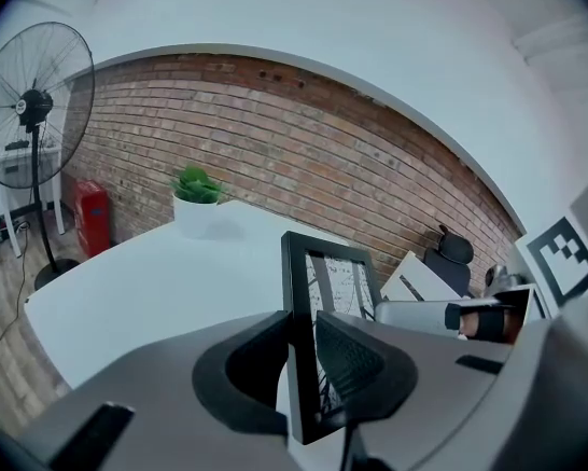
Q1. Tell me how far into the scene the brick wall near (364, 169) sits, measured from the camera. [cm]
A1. roughly 68.0 cm

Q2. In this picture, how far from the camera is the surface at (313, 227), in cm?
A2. roughly 78.9 cm

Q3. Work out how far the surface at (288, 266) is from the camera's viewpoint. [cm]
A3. roughly 12.6 cm

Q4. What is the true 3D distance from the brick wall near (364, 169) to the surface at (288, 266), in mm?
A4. roughly 725 mm

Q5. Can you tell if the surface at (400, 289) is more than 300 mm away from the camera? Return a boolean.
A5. true

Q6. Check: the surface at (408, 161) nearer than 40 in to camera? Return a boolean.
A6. true

